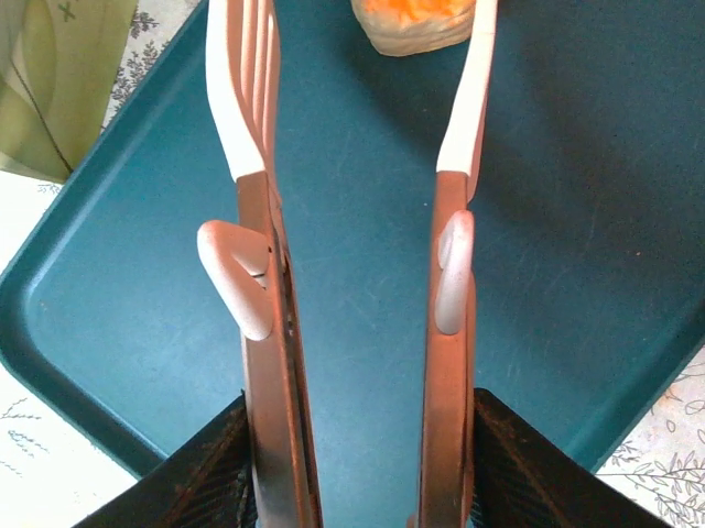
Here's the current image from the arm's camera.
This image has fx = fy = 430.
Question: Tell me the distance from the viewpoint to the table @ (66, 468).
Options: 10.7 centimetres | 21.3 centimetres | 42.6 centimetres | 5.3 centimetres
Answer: 21.3 centimetres

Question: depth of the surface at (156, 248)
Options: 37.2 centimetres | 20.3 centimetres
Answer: 20.3 centimetres

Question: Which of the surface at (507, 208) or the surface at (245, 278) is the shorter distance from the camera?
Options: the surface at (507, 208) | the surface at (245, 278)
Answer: the surface at (245, 278)

